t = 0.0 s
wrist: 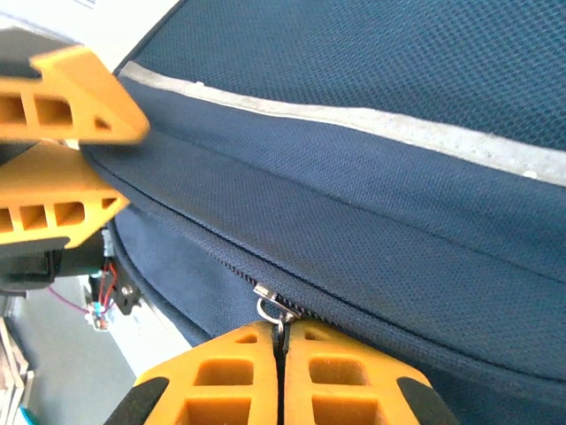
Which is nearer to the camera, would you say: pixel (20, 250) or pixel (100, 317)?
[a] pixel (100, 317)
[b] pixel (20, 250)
[b]
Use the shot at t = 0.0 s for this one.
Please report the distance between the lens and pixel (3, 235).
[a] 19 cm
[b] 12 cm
[b]
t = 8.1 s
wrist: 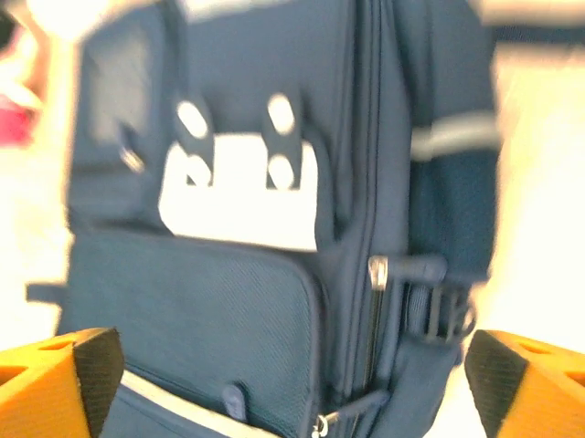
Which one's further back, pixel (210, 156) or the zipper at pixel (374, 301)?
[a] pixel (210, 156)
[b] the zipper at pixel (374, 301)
[a]
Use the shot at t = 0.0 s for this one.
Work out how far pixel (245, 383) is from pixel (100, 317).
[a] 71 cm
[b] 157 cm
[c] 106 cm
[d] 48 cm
[d]
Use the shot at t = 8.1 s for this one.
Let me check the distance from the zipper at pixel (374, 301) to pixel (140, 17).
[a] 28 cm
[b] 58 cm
[a]
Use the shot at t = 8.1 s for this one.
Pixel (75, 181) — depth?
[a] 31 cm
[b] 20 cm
[a]
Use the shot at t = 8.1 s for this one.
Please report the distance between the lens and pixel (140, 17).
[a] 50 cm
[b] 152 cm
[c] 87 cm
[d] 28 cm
[d]
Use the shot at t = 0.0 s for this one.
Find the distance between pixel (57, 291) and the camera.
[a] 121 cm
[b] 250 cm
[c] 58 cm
[c]
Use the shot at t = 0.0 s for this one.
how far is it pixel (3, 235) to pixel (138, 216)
5 cm.
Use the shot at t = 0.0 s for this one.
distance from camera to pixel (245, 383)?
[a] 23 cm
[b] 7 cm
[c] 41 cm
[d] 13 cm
[b]
